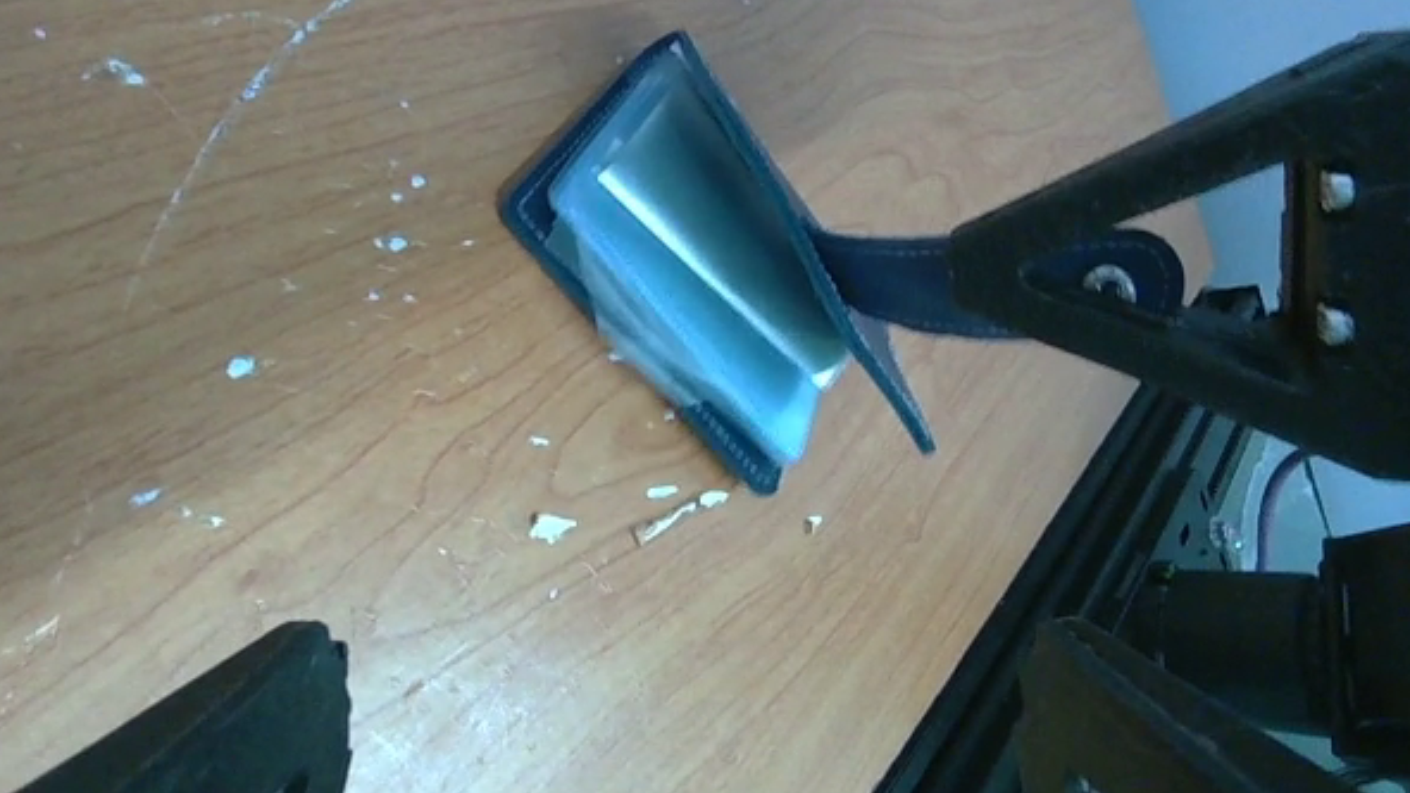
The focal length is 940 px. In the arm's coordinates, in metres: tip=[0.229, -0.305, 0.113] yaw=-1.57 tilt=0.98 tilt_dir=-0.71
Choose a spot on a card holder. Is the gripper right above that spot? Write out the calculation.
Card holder: at (656, 210)
Going straight down, the gripper lands at: (283, 635)
Gap right in the image ≈ 0.073 m
Gap up in the image ≈ 0.096 m
Image right, in the arm's axes = (cos(yaw), sin(yaw)) = (cos(-1.57), sin(-1.57)) = (0.001, -1.000)
Image up, in the arm's axes = (-sin(yaw), cos(yaw)) = (1.000, 0.001)
Move = gap right × image right + gap up × image up = 0.073 × (0.001, -1.000) + 0.096 × (1.000, 0.001) = (0.096, -0.073) m
New position = tip + move = (0.229, -0.305) + (0.096, -0.073) = (0.325, -0.378) m
Distance to move = √(0.096² + (-0.073)²) = 0.121 m
Lined up (within 0.02 m)? 0.121 ≥ 0.02, so no
